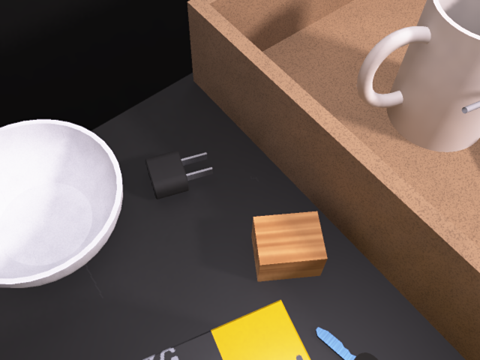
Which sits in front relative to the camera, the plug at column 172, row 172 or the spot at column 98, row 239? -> The nearer to the camera, of the plug at column 172, row 172 and the spot at column 98, row 239, is the spot at column 98, row 239.
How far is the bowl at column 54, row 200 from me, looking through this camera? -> The bowl at column 54, row 200 appears at a camera distance of 337mm.
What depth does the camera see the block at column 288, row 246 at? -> The distance between the camera and the block at column 288, row 246 comes out to 298mm.
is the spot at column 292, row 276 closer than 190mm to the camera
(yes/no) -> No
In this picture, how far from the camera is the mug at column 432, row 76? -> In camera coordinates, the mug at column 432, row 76 has a depth of 319mm.
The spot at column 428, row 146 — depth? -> The range from the camera to the spot at column 428, row 146 is 363mm.
